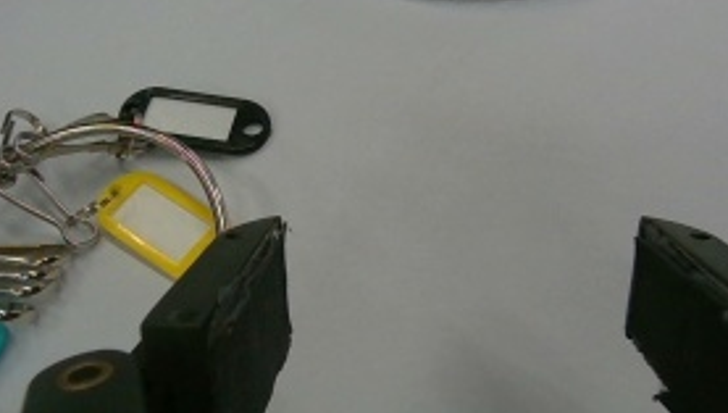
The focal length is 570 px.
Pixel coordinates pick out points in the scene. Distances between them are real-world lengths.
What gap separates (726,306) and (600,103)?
0.124 meters

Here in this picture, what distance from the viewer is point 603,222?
0.158m

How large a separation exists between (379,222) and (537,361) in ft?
0.193

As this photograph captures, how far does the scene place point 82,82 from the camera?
21.5cm

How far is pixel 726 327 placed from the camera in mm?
69

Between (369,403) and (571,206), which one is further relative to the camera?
(571,206)

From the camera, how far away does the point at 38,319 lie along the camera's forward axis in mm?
164

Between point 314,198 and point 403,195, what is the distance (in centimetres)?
2.7

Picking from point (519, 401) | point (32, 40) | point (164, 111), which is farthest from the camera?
point (32, 40)

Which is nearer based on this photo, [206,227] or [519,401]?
[519,401]

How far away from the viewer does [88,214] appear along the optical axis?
0.174 m

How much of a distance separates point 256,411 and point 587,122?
0.143 m

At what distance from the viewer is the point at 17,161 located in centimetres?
17.2

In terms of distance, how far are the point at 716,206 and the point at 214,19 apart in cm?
18.7

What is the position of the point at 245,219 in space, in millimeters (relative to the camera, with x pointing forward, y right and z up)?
(173, -35, -4)

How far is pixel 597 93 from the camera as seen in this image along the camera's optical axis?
183 mm

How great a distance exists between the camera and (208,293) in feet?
0.225

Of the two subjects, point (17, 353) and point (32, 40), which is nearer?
point (17, 353)

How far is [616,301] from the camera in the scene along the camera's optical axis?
0.474ft

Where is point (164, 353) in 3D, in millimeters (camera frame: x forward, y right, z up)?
(62, -21, -16)

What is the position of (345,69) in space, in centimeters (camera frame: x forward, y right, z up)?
(20.3, -0.6, 4.8)

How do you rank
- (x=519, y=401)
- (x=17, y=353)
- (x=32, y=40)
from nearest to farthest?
(x=519, y=401), (x=17, y=353), (x=32, y=40)

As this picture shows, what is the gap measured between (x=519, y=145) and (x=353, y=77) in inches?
2.47
